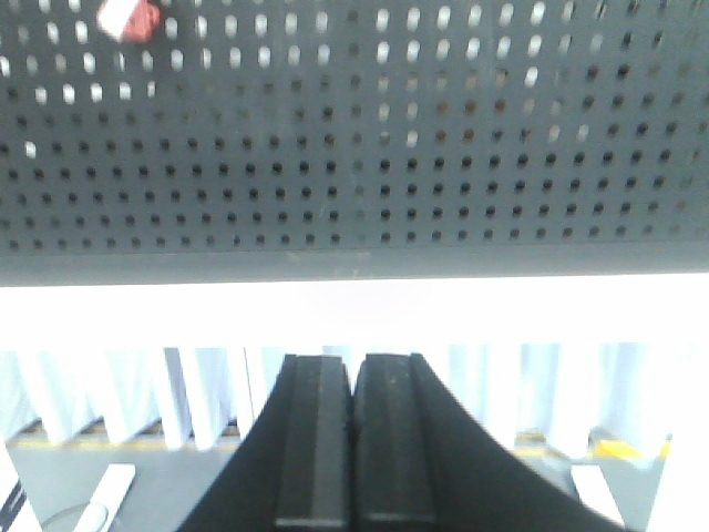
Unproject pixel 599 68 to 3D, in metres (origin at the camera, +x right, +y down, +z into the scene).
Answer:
(0.129, -0.095, 0.292)

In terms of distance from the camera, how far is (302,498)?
71 mm

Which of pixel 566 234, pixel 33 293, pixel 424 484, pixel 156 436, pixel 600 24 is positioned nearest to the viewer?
pixel 424 484

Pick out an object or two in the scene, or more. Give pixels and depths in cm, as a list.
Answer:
- red switch (124, 19): 27.8 cm

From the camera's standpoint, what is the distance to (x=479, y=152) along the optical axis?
314 mm

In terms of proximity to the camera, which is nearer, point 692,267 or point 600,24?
point 600,24

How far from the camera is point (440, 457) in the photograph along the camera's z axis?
78 mm

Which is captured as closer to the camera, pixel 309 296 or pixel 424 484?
pixel 424 484

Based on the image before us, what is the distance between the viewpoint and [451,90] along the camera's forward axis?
299 millimetres

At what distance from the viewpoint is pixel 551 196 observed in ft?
1.07

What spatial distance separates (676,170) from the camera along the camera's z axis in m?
0.32

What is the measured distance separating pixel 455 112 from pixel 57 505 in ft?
5.31

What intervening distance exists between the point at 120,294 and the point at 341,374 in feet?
0.97

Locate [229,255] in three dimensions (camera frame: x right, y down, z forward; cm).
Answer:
(-8.0, 0.5, 35.0)

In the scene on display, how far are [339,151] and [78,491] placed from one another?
4.922 ft

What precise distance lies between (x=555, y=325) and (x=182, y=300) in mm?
238

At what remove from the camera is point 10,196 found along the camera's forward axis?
1.099ft

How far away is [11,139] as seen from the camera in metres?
0.32
